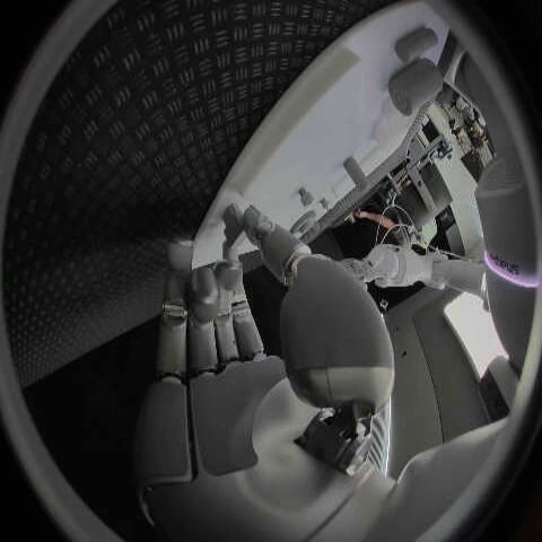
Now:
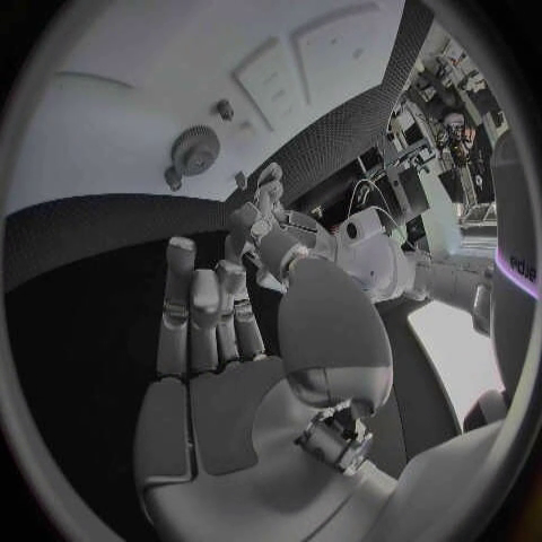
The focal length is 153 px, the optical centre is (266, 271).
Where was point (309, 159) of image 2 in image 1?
[351, 196]
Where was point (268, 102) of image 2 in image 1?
[341, 191]
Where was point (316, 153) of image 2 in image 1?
[356, 191]
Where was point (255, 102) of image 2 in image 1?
[337, 194]
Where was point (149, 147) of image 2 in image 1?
[286, 224]
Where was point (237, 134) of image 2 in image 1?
[321, 206]
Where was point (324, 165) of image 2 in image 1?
[360, 193]
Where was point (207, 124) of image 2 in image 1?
[312, 208]
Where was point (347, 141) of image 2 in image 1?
[376, 176]
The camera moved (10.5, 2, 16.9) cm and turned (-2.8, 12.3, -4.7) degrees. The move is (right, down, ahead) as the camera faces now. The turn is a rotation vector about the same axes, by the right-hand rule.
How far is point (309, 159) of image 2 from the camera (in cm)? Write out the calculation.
In image 1: (351, 196)
Lens distortion: too large to triangulate
Depth by eye: about 36.3 cm
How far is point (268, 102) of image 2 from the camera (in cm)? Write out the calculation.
In image 1: (341, 191)
Lens distortion: too large to triangulate
Depth by eye: about 13.7 cm
